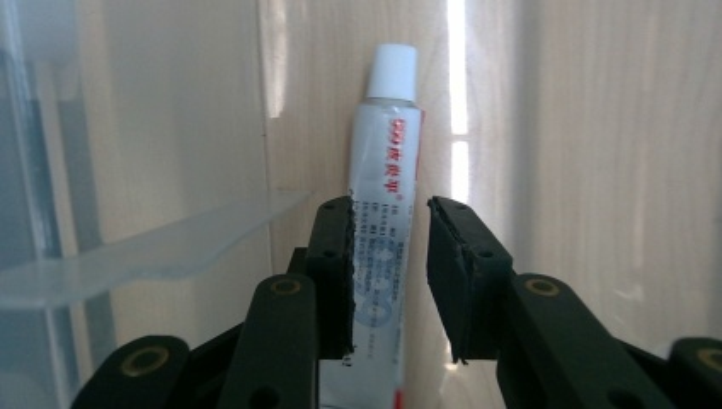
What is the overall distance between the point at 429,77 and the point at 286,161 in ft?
0.188

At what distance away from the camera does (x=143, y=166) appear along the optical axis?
0.430 feet

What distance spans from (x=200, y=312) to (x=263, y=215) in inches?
1.82

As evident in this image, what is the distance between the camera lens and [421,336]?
0.462 feet

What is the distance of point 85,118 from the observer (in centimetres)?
12.9

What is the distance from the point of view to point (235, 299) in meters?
0.139

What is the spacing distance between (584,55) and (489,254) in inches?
3.66

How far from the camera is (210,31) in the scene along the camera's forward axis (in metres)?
0.125

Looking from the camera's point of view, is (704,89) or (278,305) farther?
(704,89)

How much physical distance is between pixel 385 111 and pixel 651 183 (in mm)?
105

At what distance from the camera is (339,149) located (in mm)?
130

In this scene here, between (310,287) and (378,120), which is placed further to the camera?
(378,120)

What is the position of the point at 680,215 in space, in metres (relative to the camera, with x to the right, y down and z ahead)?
(0.114, 0.004, 0.131)

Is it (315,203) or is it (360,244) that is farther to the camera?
(315,203)

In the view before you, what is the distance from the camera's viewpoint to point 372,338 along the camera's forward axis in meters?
0.097

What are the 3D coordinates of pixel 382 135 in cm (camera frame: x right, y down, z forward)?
(0.5, -1.7, 9.2)

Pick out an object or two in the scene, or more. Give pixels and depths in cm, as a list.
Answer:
- white screw cap [392,72]: 9.4 cm

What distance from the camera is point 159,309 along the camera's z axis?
14.0cm
